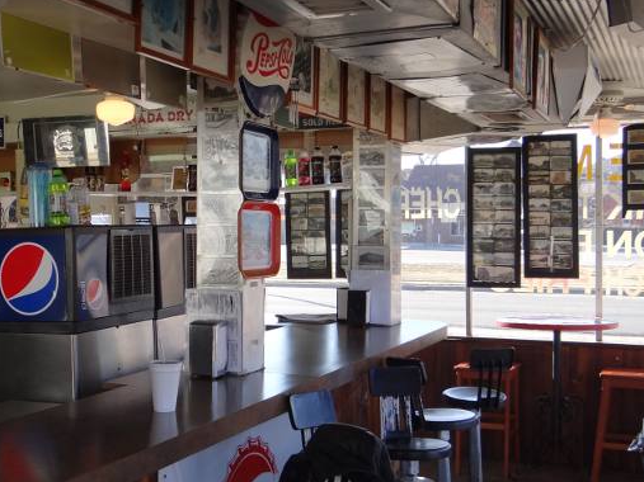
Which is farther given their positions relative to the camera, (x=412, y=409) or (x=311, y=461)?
(x=412, y=409)

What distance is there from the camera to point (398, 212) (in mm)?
6343

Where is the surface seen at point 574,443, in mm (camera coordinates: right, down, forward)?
(2016, 1620, 7122)

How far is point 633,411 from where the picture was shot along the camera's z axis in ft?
22.8

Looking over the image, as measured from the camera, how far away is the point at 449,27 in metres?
3.58

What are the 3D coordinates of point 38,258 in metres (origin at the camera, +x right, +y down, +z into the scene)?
(-1.13, 0.07, 3.45)

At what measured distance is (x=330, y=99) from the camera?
4.90m

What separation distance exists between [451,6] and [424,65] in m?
0.93

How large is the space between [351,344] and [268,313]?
658cm

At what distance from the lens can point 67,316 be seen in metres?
3.40

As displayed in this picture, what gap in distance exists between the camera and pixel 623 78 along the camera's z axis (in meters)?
6.92

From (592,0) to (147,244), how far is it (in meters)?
2.69

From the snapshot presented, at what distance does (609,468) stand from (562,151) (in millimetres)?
2647

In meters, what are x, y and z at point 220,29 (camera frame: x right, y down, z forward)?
(-0.40, -0.84, 3.49)

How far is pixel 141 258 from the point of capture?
395cm

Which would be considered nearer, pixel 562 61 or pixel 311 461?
pixel 311 461

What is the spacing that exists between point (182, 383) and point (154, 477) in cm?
68

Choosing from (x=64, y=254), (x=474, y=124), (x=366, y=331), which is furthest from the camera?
(x=474, y=124)

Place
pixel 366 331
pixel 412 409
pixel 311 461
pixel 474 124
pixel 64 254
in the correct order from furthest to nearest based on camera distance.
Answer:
1. pixel 474 124
2. pixel 366 331
3. pixel 412 409
4. pixel 64 254
5. pixel 311 461

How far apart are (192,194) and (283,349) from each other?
3.29 m

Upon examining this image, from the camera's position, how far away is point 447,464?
4267 millimetres

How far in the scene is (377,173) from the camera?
20.5 feet

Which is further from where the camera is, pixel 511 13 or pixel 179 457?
pixel 511 13
